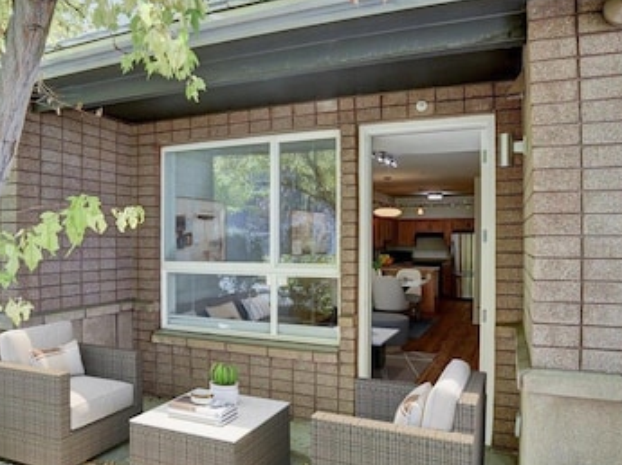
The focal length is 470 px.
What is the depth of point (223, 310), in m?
4.86
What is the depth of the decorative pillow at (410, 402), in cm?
246.8
